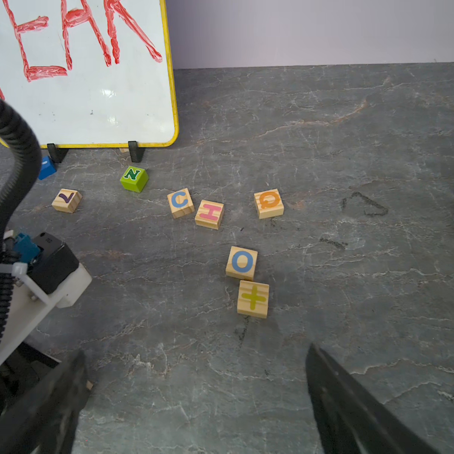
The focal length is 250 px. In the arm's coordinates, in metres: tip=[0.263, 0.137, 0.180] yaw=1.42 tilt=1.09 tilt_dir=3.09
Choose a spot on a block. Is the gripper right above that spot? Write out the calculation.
Block: at (252, 305)
Spot straight below the gripper: (228, 396)
Offset right in the picture: about 0.030 m
Offset up in the picture: about 0.071 m
Picture right, in the arm's axes = (cos(yaw), sin(yaw)) = (cos(1.42), sin(1.42)) = (0.150, 0.989)
Picture up, in the arm's axes = (-sin(yaw), cos(yaw)) = (-0.989, 0.150)
Move = offset right * picture right + offset up * picture up = 0.030 * (0.150, 0.989) + 0.071 * (-0.989, 0.150) = (-0.066, 0.040) m
Target = tip + move = (0.263, 0.137) + (-0.066, 0.040) = (0.197, 0.177) m
Distance to move = sqrt((-0.066)^2 + 0.040^2) = 0.077 m
Lined up (within 0.02 m)? 0.077 >= 0.02, so no
